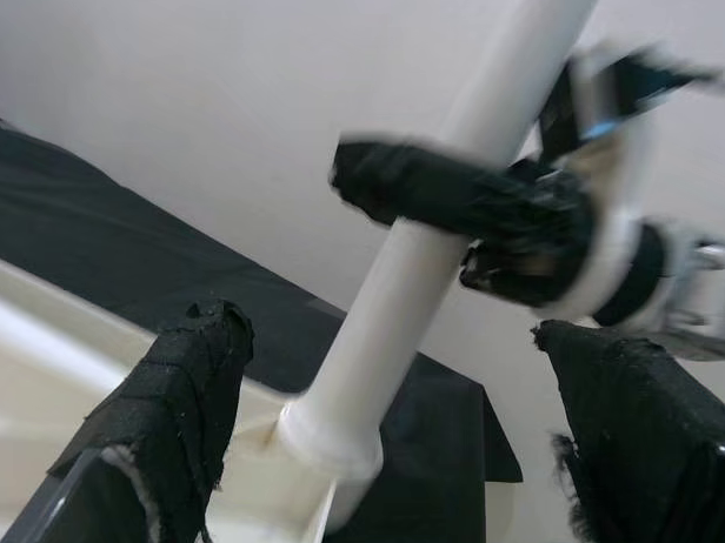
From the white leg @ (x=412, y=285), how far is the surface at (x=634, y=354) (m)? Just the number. 0.137
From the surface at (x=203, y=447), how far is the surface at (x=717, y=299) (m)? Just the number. 0.205
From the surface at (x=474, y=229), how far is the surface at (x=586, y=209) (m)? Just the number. 0.046
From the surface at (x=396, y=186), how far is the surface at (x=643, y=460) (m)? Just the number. 0.112
